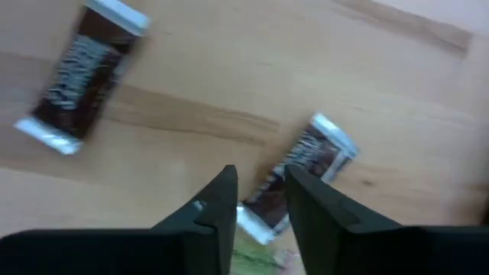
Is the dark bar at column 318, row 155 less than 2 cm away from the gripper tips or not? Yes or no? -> no
